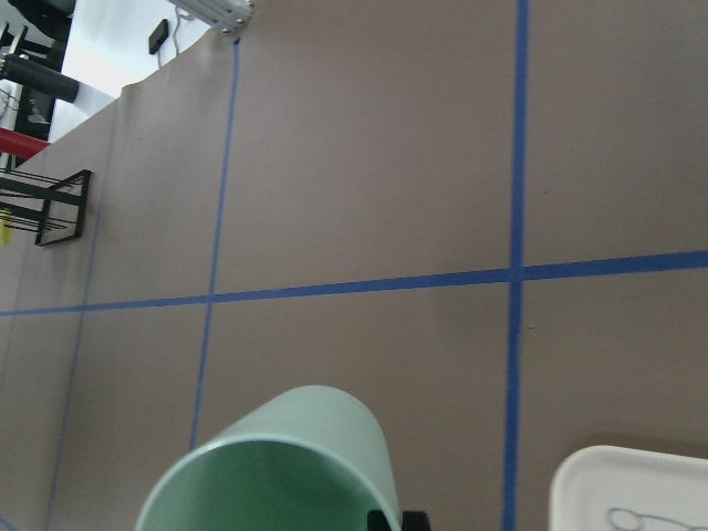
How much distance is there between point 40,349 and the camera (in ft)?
3.295

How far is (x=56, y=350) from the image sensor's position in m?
0.945

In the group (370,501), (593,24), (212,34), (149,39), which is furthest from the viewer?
(149,39)

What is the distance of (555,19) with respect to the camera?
1.248ft

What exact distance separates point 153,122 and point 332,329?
21.69 inches

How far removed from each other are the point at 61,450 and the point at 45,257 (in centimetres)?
43.4

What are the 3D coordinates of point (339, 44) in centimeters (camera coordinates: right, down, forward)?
(-1.6, -23.5, 54.6)

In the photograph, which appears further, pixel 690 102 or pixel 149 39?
pixel 149 39

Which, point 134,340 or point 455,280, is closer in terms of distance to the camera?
point 455,280

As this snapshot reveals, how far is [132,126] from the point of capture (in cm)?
89.0

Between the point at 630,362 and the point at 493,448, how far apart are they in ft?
0.359

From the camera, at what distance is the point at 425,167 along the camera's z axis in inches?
17.32

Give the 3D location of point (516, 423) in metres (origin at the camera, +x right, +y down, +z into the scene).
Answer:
(0.111, 0.109, 0.350)

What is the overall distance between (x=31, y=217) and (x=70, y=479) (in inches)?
22.70

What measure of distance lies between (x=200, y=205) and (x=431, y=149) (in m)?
0.368

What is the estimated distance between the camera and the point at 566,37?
1.221 ft

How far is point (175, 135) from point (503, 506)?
0.670 meters

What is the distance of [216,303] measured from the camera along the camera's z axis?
618 mm

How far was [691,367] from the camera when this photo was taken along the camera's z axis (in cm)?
28.8

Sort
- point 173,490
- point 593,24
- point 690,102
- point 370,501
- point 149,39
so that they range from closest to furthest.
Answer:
point 173,490 < point 370,501 < point 690,102 < point 593,24 < point 149,39

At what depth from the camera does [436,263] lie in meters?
0.416

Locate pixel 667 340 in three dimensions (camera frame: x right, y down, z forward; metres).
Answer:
(0.184, 0.045, 0.298)

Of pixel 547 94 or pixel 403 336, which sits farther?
pixel 403 336
